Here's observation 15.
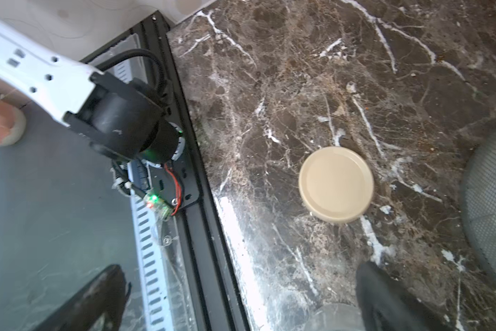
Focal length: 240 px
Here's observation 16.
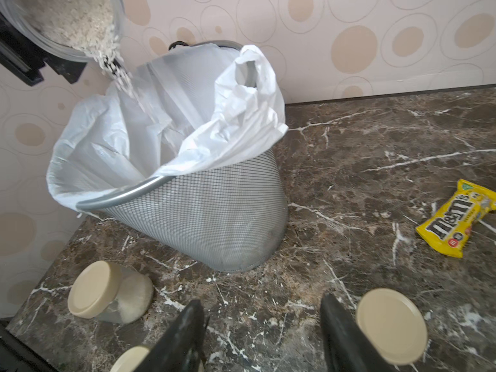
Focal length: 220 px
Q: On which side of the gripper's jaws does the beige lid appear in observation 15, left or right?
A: right
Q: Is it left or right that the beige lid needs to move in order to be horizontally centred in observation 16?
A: right
